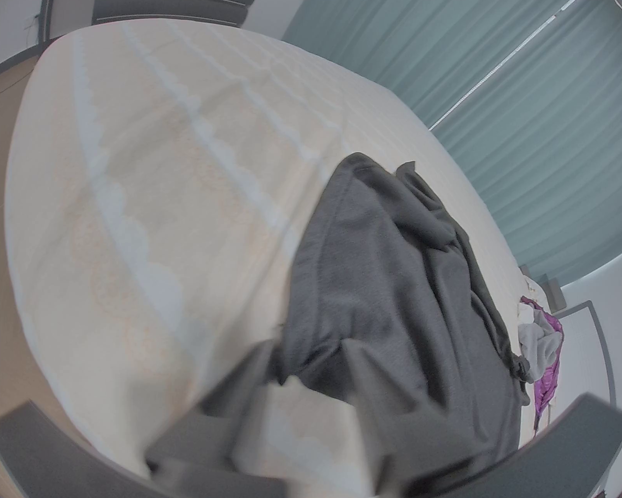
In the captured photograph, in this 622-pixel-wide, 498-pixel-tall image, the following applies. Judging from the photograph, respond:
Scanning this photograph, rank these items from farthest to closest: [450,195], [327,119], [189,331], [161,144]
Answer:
[450,195] → [327,119] → [161,144] → [189,331]

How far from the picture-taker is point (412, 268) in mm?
152

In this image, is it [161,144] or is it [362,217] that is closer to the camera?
[161,144]

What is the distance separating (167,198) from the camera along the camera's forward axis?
0.294ft

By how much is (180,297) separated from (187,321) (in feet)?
0.035

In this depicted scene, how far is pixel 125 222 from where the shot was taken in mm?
74

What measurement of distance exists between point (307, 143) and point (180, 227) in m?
0.140

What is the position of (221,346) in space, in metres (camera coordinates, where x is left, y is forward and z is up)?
(0.039, 0.078, -0.042)

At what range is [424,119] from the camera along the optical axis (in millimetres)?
1161

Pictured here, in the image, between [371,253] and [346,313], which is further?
[371,253]

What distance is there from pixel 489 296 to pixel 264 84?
418 mm

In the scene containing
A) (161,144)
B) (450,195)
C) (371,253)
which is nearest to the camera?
(161,144)

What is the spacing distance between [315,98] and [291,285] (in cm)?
27.7

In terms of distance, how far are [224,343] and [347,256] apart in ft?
0.313

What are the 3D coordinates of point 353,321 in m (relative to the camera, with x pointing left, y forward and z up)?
(-0.027, 0.121, -0.046)

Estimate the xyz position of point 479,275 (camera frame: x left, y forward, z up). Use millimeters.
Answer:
(-239, 233, -39)

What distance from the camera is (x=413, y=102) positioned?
1140mm

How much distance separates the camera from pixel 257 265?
0.102 m

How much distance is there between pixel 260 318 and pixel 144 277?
0.057m

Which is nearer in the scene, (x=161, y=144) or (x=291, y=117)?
(x=161, y=144)

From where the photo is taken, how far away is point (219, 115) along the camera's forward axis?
0.436 ft

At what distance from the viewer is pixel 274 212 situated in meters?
0.122

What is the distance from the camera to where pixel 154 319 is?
68mm
